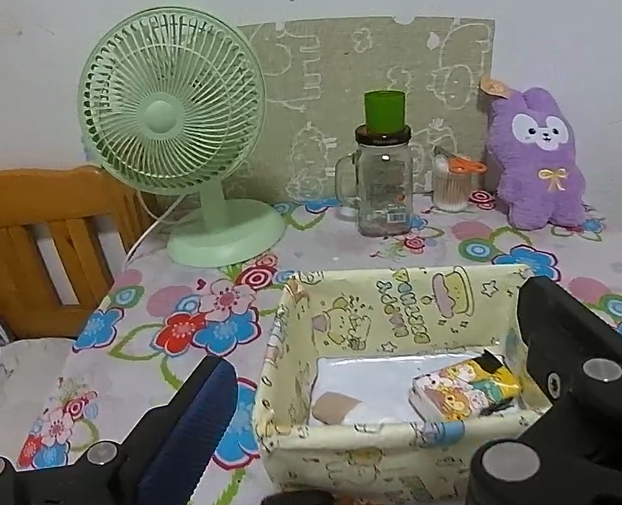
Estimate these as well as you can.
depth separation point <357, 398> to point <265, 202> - 15 inches
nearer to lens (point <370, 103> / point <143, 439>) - Point <143, 439>
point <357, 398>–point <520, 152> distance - 16 inches
